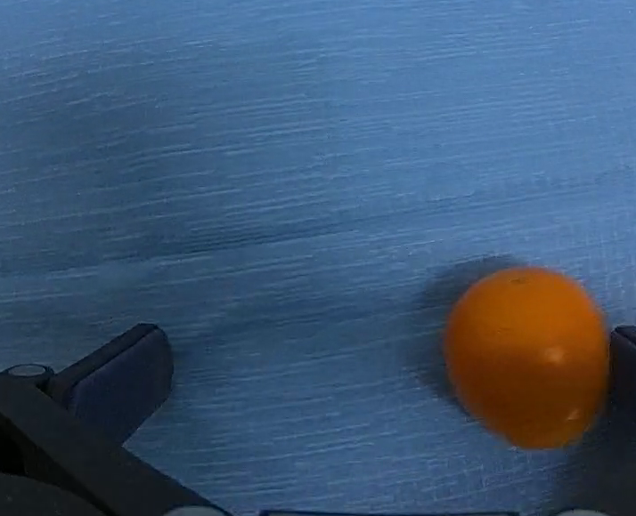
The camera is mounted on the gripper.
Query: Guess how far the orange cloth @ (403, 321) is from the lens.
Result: This photo doesn't show any orange cloth.
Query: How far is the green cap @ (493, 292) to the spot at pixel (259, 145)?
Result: I'd need a view that shows the green cap, and this one doesn't.
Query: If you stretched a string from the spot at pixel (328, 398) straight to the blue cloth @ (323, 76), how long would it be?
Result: approximately 7.8 cm
